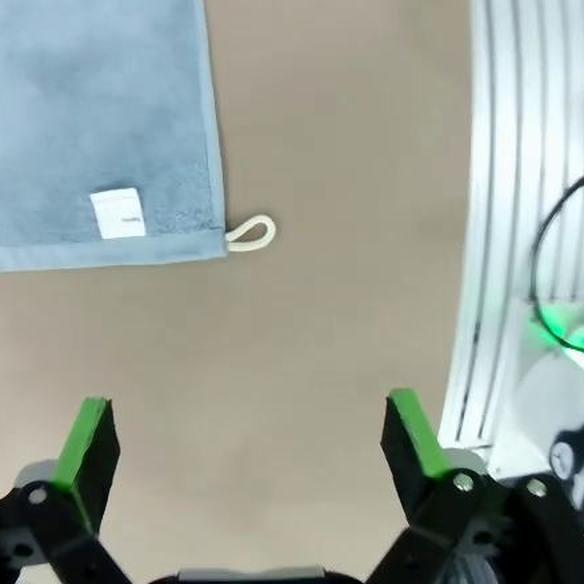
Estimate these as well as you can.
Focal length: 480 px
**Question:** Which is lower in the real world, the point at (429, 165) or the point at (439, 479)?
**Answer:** point at (429, 165)

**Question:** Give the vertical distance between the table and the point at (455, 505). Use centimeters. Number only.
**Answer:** 22.9

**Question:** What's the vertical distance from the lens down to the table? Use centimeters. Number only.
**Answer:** 29.7

